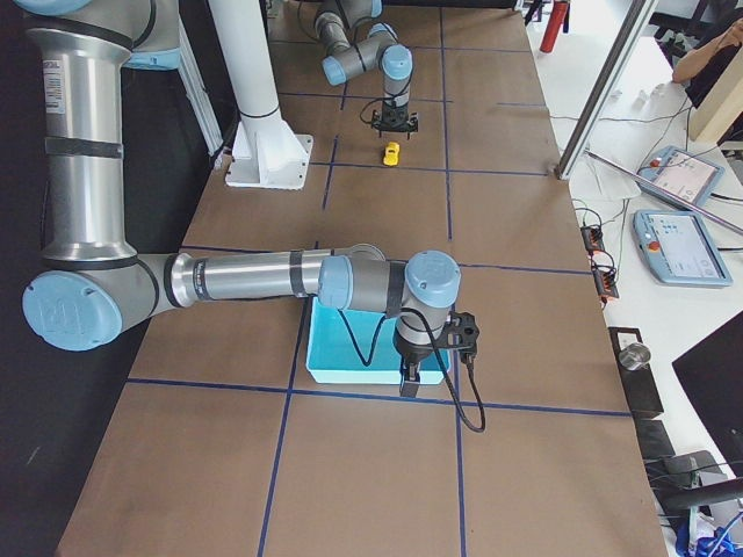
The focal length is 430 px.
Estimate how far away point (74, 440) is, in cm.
101.6
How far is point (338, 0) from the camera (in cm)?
141.7
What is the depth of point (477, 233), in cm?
130.5
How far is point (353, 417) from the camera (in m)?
0.988
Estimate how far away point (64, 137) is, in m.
0.544
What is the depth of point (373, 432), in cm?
97.1
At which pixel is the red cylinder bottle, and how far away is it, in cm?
(553, 28), 202.1 cm
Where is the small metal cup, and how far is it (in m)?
(634, 355), 1.087 m
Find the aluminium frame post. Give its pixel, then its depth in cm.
(637, 17), 101.8 cm
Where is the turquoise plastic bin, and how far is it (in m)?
(345, 347), 1.073 m
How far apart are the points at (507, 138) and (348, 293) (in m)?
1.228
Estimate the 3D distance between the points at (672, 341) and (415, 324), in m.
0.986
